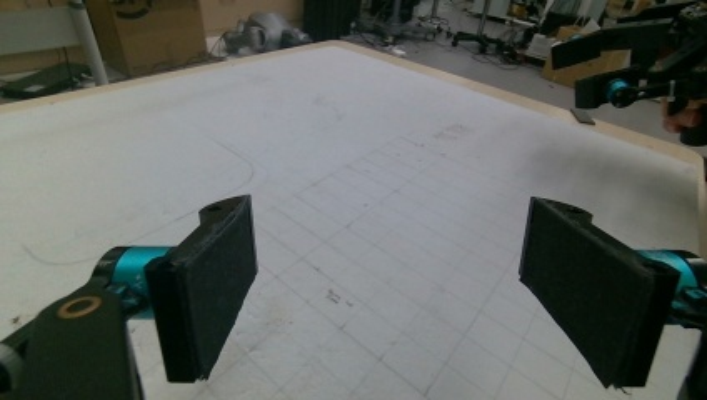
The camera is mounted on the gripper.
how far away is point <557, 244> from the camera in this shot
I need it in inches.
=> 3
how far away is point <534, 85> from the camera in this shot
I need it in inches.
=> 104
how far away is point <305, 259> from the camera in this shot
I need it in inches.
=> 8
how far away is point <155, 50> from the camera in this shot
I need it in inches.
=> 83
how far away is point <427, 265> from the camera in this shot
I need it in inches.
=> 9
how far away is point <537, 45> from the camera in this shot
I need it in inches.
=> 113
